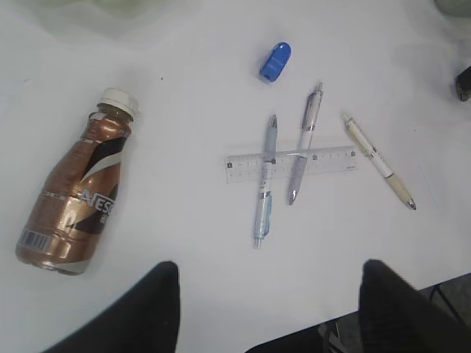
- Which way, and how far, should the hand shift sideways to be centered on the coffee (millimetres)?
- left 153 mm
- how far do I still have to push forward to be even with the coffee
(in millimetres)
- 201 mm
